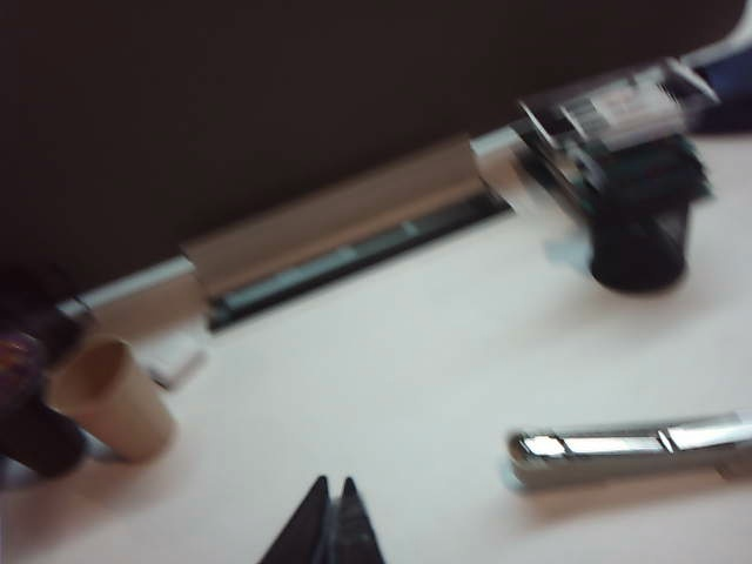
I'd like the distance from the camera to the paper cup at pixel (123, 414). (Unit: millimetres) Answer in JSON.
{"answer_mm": 432}
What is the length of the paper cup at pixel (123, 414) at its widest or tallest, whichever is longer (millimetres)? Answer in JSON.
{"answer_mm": 107}
